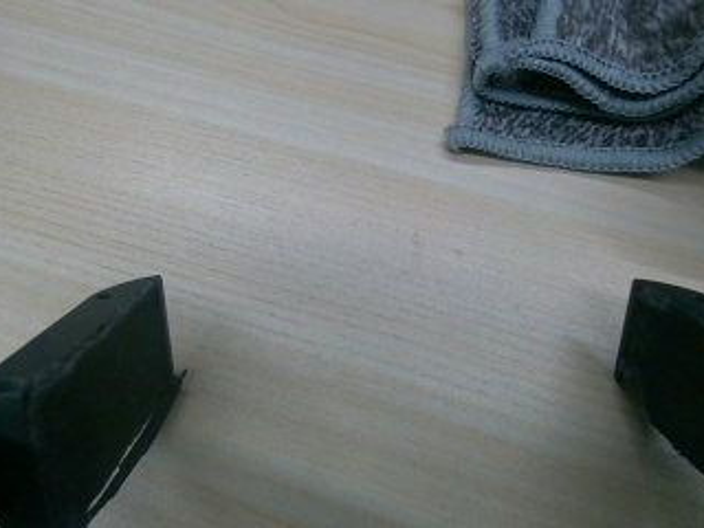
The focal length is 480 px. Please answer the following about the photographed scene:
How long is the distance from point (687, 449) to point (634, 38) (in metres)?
0.096

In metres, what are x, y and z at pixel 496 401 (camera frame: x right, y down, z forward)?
(0.028, 0.027, 0.094)

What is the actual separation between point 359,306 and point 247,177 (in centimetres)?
4.5

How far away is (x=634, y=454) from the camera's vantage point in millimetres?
90

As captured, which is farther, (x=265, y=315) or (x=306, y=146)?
(x=306, y=146)

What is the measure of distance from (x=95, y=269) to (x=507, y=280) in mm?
93

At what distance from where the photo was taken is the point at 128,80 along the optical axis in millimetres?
137

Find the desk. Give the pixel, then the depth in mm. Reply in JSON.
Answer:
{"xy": [271, 199], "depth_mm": 117}

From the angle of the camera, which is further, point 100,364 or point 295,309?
point 295,309

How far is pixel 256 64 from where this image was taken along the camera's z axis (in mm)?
140

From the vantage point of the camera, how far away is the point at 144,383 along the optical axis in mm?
74

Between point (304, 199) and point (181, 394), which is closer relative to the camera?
point (181, 394)

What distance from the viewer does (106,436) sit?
65mm

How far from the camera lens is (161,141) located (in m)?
0.126

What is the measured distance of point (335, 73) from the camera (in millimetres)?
138

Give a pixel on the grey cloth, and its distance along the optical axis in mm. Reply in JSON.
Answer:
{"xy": [632, 75], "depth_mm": 112}

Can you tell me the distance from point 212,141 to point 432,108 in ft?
0.197

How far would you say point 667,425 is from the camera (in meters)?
0.075

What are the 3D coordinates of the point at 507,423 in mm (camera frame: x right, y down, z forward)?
(30, 31, 93)
